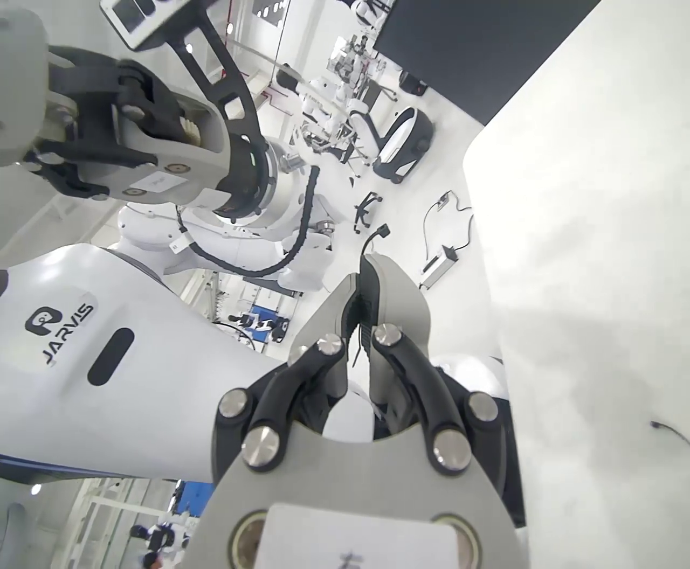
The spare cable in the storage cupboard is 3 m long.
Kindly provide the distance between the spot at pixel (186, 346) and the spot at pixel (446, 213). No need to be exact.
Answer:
Approximately 1732 millimeters.
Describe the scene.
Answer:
A wrist camera looks past a grey and black gripper in a bright indoor space with a pale floor. A white robot body and another robot arm are on the left, and a white surface fills the right side. Various equipment and cables are visible in the background.
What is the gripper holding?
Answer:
The gripper seems to be holding a thin black cable between its fingers.
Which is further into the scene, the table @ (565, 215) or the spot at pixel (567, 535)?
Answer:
The table @ (565, 215).
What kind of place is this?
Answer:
A bright indoor robotics workspace
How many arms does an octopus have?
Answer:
An octopus has eight arms.
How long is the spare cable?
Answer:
3 m
